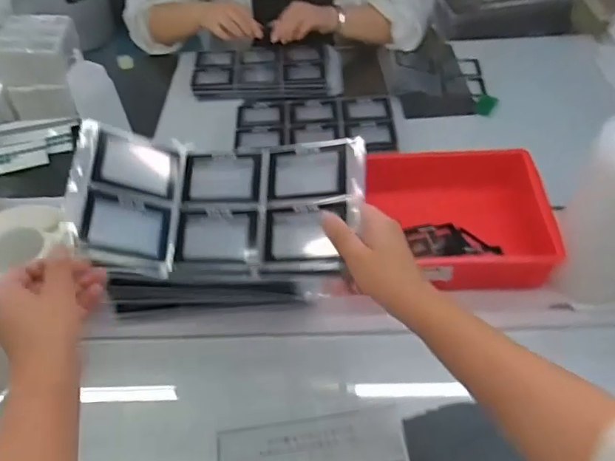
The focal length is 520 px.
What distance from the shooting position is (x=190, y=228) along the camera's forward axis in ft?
1.770

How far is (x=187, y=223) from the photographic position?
0.542 metres

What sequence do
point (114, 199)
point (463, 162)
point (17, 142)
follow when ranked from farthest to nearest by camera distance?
1. point (17, 142)
2. point (463, 162)
3. point (114, 199)

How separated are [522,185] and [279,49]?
607mm

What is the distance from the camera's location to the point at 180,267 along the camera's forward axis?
0.531m

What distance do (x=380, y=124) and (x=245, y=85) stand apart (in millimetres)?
320

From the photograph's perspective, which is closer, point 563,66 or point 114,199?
point 114,199

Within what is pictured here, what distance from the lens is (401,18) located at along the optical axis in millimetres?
1108

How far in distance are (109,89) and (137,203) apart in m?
0.356

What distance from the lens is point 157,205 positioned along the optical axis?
0.537 meters

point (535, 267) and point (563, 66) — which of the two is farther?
point (563, 66)

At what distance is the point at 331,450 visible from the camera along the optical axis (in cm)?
60.1

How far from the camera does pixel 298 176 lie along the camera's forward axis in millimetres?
549

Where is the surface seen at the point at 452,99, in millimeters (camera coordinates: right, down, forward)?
(288, -260, 1028)

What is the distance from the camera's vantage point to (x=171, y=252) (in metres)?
0.531

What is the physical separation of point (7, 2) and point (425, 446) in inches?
49.94

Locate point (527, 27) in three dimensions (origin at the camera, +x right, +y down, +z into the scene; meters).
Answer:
(0.596, -0.550, 1.405)

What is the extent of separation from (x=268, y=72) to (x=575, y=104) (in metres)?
0.613

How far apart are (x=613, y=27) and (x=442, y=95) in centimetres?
46.2

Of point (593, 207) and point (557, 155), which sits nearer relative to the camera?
point (593, 207)

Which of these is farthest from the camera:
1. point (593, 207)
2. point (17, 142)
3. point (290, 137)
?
point (17, 142)

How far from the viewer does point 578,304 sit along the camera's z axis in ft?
2.319

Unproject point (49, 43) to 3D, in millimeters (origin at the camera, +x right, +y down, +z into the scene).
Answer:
(-471, -343, 947)
